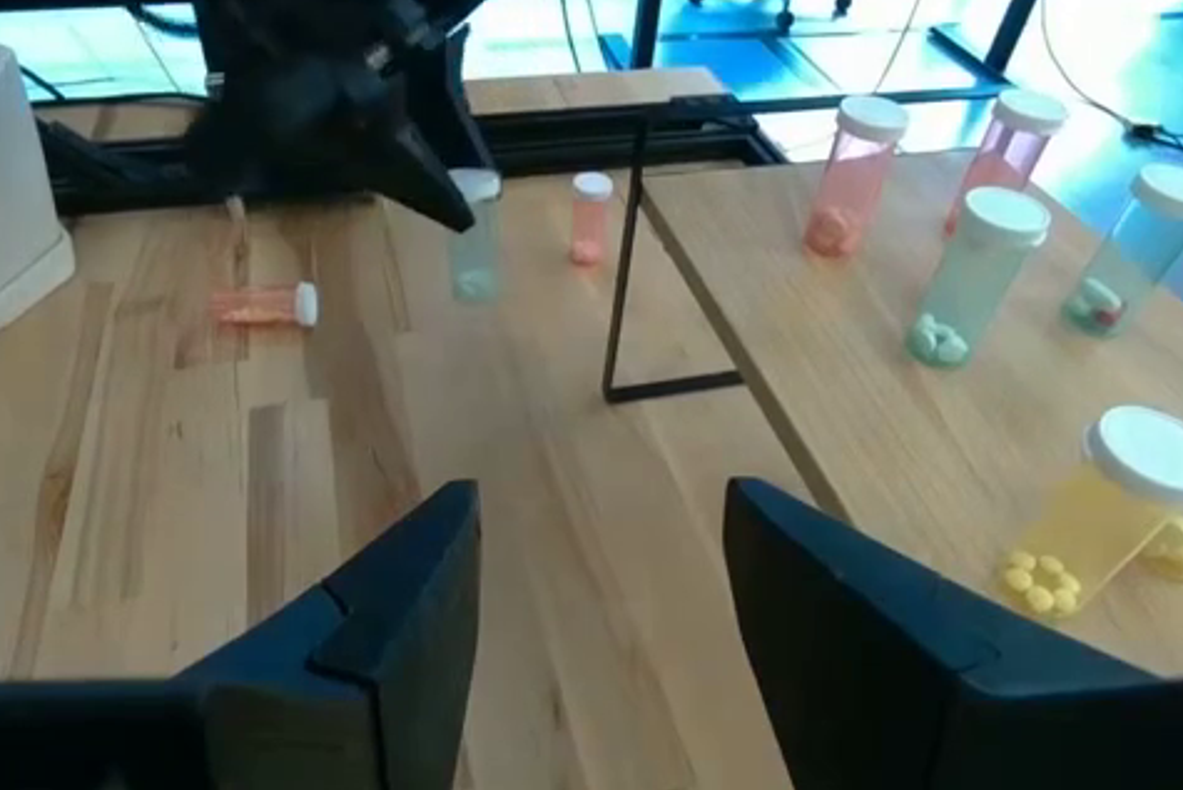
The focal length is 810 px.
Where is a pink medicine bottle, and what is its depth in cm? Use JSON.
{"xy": [875, 120], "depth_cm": 30.4}
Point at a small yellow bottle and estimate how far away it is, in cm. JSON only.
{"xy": [1151, 472], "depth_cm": 18.1}
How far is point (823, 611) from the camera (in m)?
0.077
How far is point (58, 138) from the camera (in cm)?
55.2
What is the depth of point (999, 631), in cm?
6.4
